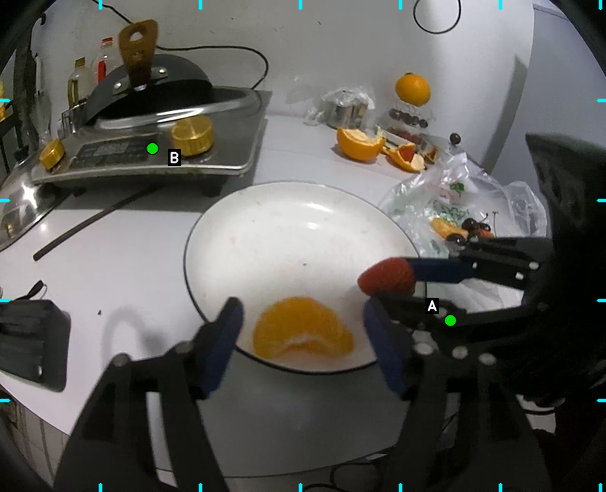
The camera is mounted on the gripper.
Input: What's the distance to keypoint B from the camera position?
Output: 179 millimeters
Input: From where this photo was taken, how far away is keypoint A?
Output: 91 millimeters
